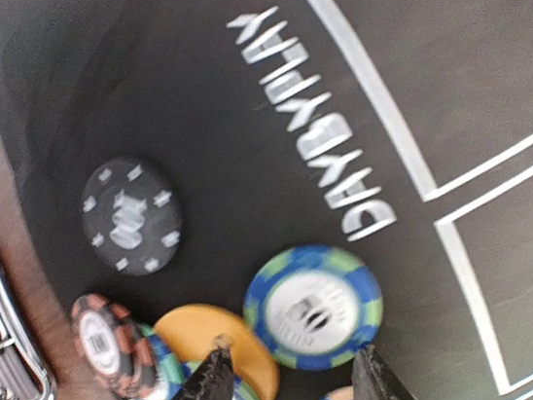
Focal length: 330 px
1. Give me the range from the camera to the blue chip @ (311, 308). Roughly is fine.
9 centimeters.
2. How should I move — left/right, up/down — so the gripper aims at the blue chip @ (311, 308)? Roughly is fine.
1 centimeter to the right and 2 centimeters up.
3. left or right to line up w/ the orange chip @ (197, 328)?
Left.
4. Please tell me the depth of the orange chip @ (197, 328) as seen from the camera. Roughly is fine.
10 centimeters.
